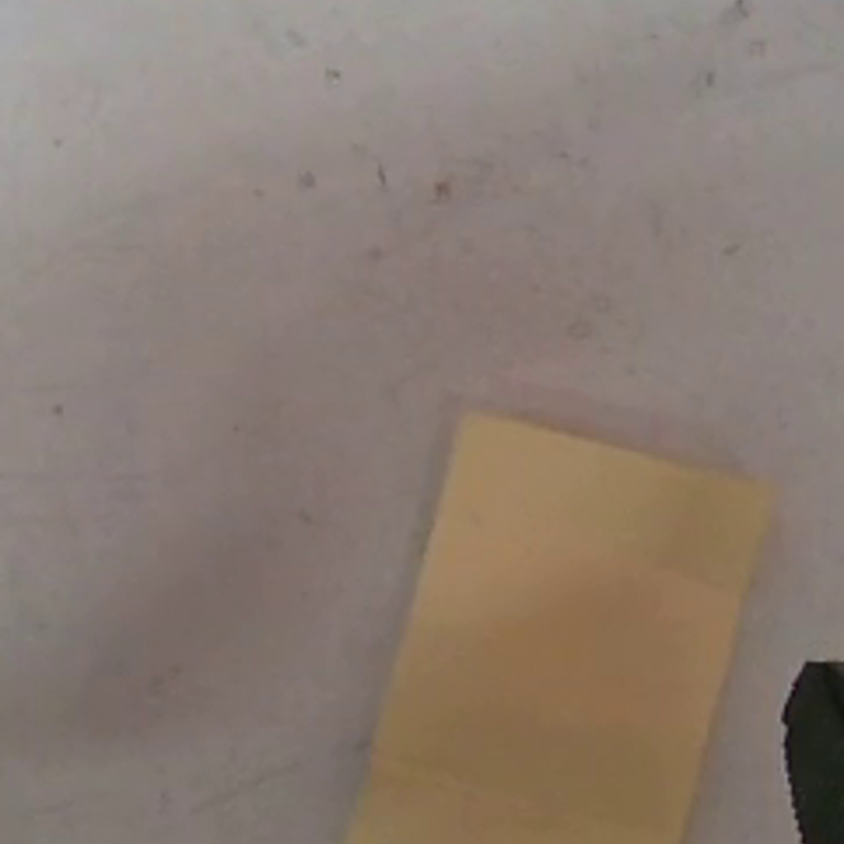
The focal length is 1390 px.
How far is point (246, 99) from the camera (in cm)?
26.4
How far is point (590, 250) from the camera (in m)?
0.246
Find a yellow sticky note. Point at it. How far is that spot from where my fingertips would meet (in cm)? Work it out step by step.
Where the fingertips would meet: at (352, 684), depth: about 14.9 cm
Yellow sticky note: at (530, 786), depth: about 22.0 cm
Ahead = object depth - fingertip depth = 22.0 - 14.9 = 7.1 cm
Right of the fingertips: about 2.7 cm
Down from the fingertips: about 2.4 cm
Straight-line distance = sqrt(ahead^2 + right^2 + down^2) = sqrt(7.1^2 + 2.7^2 + 2.4^2) = 8.0 cm
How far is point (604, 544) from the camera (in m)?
0.223
